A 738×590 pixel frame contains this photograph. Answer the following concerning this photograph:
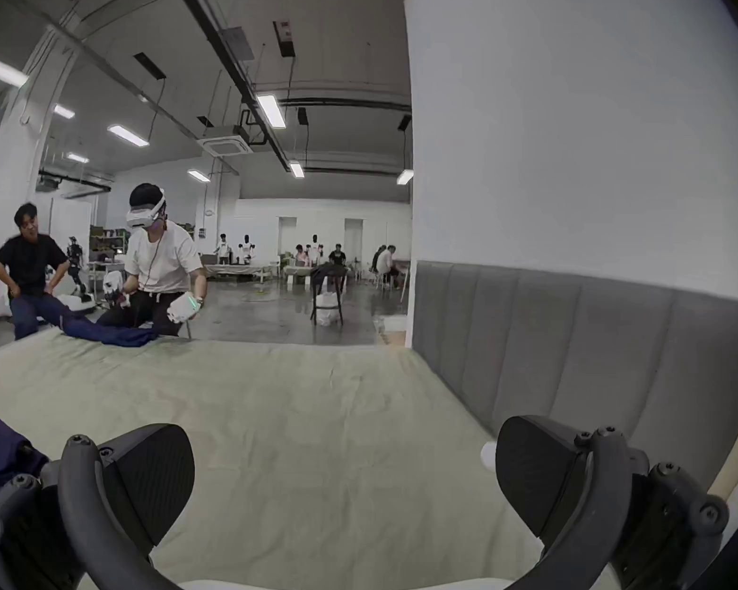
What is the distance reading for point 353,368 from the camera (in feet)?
2.989

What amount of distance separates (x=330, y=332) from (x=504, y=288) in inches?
106.17

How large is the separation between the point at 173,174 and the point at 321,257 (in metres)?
6.055

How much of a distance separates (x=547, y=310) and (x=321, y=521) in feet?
1.649

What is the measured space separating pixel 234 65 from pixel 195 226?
607.1 centimetres

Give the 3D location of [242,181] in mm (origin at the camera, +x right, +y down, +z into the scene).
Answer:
(-3928, -3589, 7342)

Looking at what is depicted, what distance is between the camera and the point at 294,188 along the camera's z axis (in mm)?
7706

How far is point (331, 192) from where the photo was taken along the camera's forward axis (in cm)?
791.1

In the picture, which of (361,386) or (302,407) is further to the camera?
(361,386)

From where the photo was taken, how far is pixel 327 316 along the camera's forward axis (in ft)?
10.655

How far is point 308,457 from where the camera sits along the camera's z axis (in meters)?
0.455

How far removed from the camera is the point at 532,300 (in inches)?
17.81

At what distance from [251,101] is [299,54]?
1.866m

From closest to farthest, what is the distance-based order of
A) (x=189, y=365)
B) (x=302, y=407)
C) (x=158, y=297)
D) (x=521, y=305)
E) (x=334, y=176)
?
(x=521, y=305)
(x=302, y=407)
(x=189, y=365)
(x=158, y=297)
(x=334, y=176)

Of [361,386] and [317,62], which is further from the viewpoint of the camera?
[317,62]

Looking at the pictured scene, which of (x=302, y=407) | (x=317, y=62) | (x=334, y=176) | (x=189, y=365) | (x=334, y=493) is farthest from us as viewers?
(x=334, y=176)

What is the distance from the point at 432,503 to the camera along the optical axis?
35.4 cm

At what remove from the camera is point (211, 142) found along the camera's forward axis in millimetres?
4455

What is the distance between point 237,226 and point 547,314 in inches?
331.84

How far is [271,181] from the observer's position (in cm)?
754.0

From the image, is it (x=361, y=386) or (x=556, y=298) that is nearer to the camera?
(x=556, y=298)

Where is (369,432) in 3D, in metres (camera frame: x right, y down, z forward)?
(0.007, 0.309, 0.554)

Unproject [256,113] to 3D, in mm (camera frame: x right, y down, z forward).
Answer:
(-2071, -3479, 4060)
